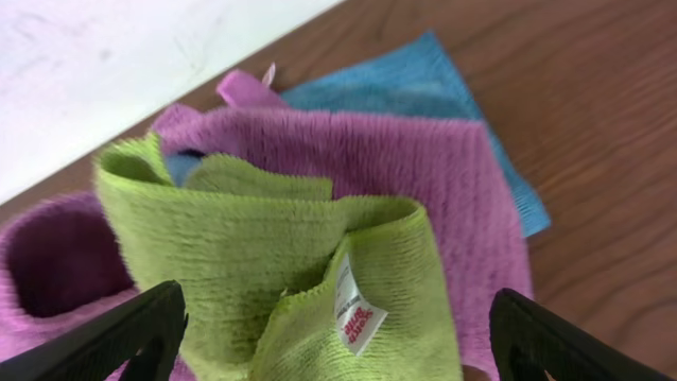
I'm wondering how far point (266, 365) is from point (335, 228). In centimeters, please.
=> ~5.6 cm
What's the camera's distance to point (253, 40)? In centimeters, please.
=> ~30.9 cm
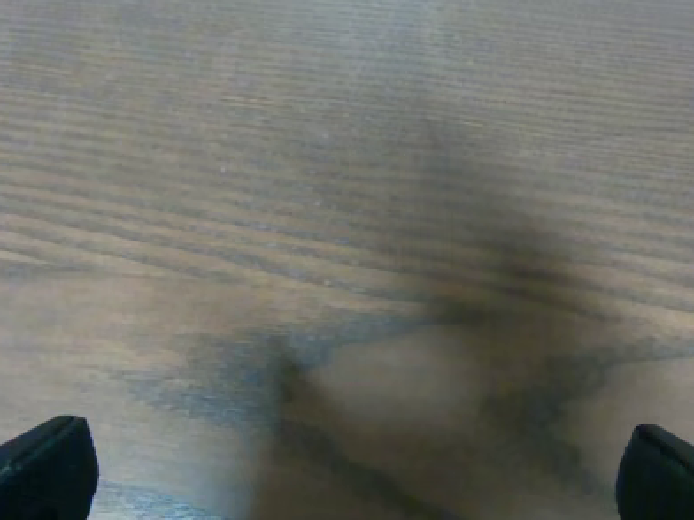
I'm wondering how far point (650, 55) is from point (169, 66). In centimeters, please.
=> ~20.7 cm
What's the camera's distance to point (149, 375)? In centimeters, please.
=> ~19.2 cm
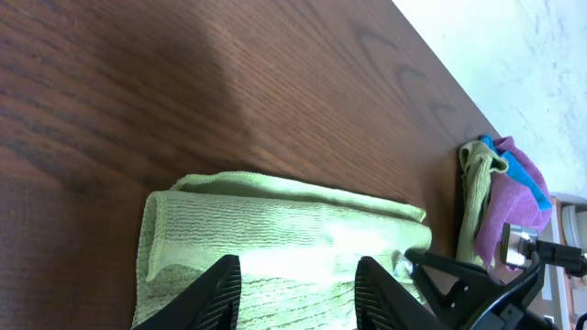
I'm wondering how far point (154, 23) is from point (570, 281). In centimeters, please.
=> ~148.3 cm
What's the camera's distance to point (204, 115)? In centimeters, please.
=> ~20.3 cm
